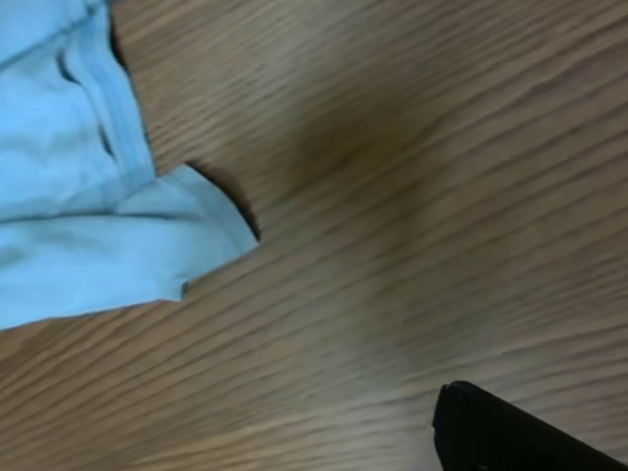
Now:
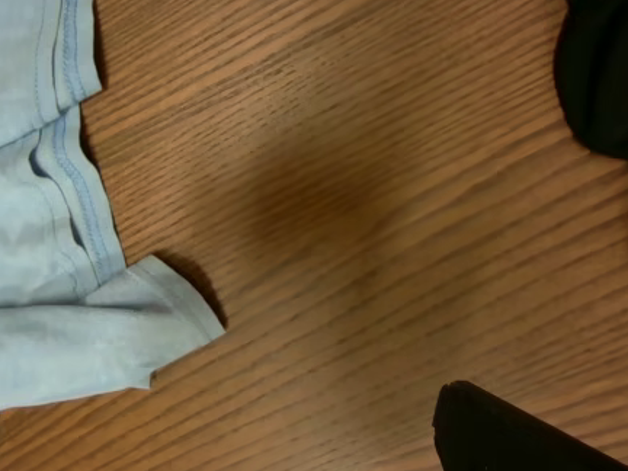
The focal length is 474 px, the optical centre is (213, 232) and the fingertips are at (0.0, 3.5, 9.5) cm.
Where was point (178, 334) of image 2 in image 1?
[210, 244]
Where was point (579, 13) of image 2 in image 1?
out of view
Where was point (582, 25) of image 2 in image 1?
out of view
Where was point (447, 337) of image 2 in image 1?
[491, 254]
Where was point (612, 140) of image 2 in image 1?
out of view
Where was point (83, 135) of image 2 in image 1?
[112, 37]
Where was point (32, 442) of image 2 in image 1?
[68, 351]
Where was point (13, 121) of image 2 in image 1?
[40, 22]
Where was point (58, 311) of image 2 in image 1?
[90, 221]
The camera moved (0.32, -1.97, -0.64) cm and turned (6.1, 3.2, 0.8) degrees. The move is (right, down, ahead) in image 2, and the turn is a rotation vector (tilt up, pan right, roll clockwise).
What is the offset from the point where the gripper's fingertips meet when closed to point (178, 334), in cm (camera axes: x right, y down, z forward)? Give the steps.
In image 1: (210, 244)
Lens distortion: small
With the camera's turn undone = (210, 244) rotated by (-6.1, -3.2, -0.8) degrees = (184, 295)
Shift in y = 295 - 334 = -39 px
Pixels from centre = 295 - 232 = 63 px
Depth = (focal length · move down - pixels from centre · move ahead) / shift = (474 · (-1.97) - 63 · (-0.64)) / (-39) = (-933.78 - (-40.32)) / (-39) = -893.46 / (-39) = 22.9 cm
Right of the camera = (x - centre x) · depth / focal length = (178 - 213) · 22.9 / 474 = -1.7 cm
Down from the camera = (y - centre y) · depth / focal length = (334 - 232) · 22.9 / 474 = 4.9 cm
From the fingertips = (right, down, depth) - fingertips = (-1.7, 4.9, 22.9) - (0.0, 3.5, 9.5) = (-1.7, 1.4, 13.4) cm
If I closed now, would that point be between the fingertips? no
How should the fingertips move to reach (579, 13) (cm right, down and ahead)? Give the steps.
In image 1: out of view, so can't triangulate
Depth ≈ 19.0 cm
Right of the camera ≈ 14.9 cm
Down from the camera ≈ -8.9 cm
From the fingertips = (right, down, depth) - fingertips = (14.9, -8.9, 19.0) - (0.0, 3.5, 9.5) = (14.9, -12.4, 9.5) cm
If I closed now, would that point be between the fingertips? no
